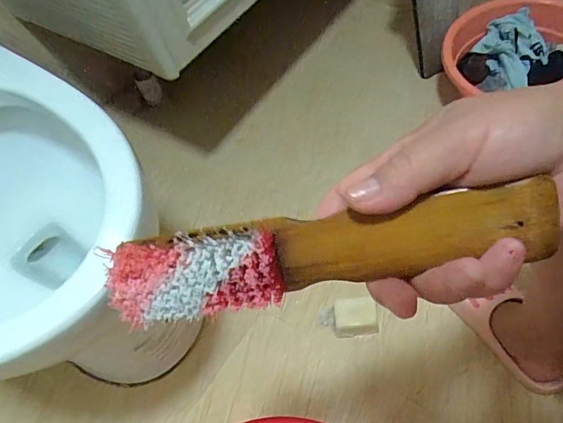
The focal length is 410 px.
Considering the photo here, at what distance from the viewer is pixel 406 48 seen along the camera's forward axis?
1056 millimetres

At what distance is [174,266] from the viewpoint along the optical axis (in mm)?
203

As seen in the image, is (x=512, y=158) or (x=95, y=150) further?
(x=95, y=150)

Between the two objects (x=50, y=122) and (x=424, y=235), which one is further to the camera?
(x=50, y=122)

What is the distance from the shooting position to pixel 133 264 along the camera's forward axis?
0.688 feet

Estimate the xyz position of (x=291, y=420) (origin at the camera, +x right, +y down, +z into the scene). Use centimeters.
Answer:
(1.4, 27.9, 53.2)

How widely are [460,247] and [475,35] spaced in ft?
2.841

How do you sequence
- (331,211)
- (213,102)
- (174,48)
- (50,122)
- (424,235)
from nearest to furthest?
(424,235)
(331,211)
(50,122)
(174,48)
(213,102)

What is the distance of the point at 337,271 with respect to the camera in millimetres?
202

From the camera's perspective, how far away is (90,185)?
27.50 inches

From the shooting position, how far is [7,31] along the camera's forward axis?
962 mm

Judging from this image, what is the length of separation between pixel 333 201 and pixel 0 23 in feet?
3.257

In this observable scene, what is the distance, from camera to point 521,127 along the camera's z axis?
0.536 feet

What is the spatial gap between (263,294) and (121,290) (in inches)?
2.78

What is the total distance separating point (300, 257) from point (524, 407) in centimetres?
60.7

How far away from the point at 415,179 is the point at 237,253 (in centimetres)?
8.7

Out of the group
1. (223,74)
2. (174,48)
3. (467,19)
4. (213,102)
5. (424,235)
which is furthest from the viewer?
(213,102)

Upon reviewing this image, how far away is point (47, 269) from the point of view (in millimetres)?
712

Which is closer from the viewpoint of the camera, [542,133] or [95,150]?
[542,133]

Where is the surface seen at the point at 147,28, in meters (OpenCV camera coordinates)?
(-0.191, -0.268, 0.676)

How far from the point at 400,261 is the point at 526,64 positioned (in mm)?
833

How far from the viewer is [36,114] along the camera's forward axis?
605 mm

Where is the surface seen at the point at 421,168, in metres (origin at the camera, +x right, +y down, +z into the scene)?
(0.062, -0.019, 0.175)
